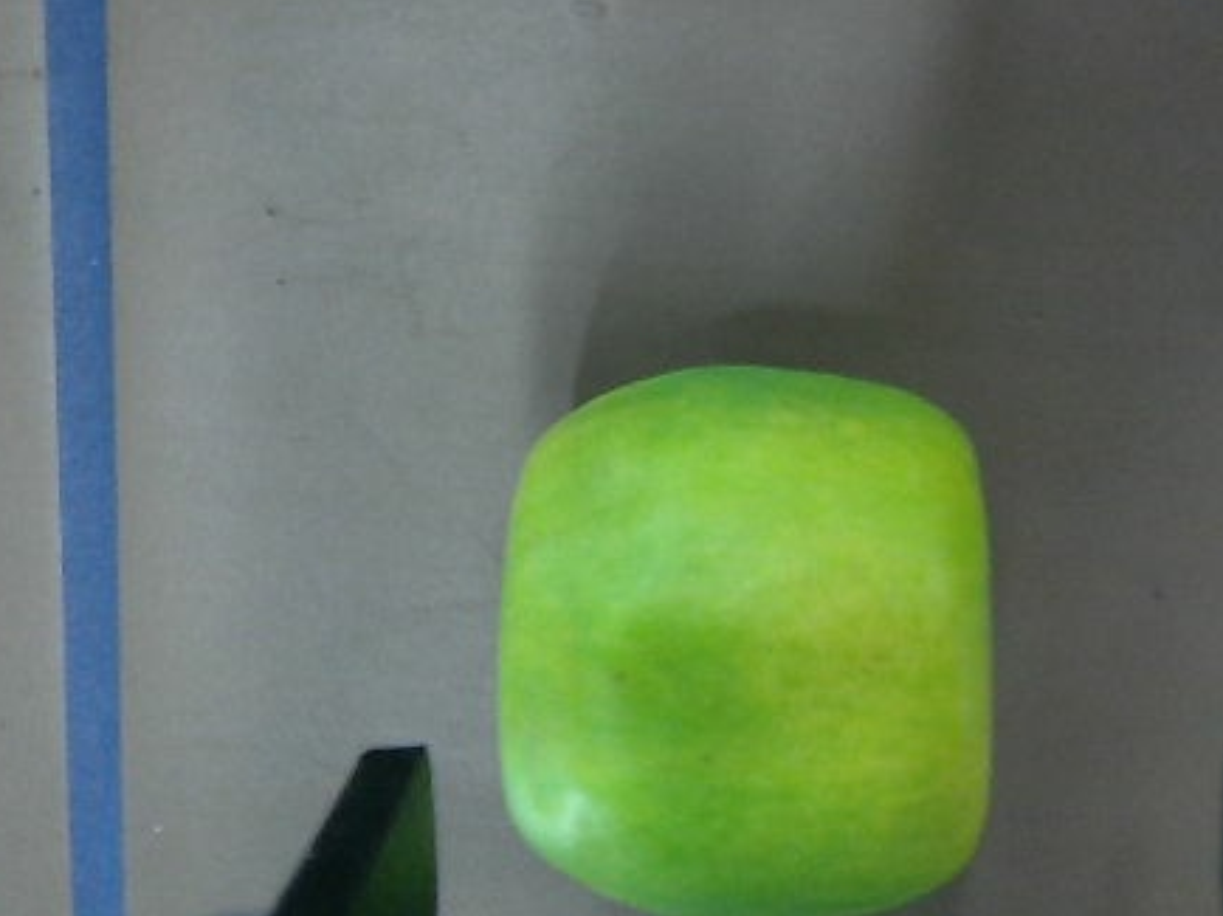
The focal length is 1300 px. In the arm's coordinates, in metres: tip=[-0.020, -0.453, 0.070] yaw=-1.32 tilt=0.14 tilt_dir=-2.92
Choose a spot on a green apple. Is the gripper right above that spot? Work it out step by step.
Green apple: pixel (742, 689)
Where the gripper would land: (835, 760)
Gap right in the picture ≈ -0.011 m
Gap up in the picture ≈ 0.009 m
Picture right, in the arm's axes = (cos(yaw), sin(yaw)) = (cos(-1.32), sin(-1.32)) = (0.248, -0.969)
Picture up, in the arm's axes = (-sin(yaw), cos(yaw)) = (0.969, 0.248)
Move = gap right * picture right + gap up * picture up = -0.011 * (0.248, -0.969) + 0.009 * (0.969, 0.248) = (0.006, 0.013) m
New position = tip + move = (-0.020, -0.453) + (0.006, 0.013) = (-0.014, -0.440) m
Length of the move = sqrt(0.006^2 + 0.013^2) = 0.014 m
Lined up (within 0.02 m)? 0.014 < 0.02, so yes
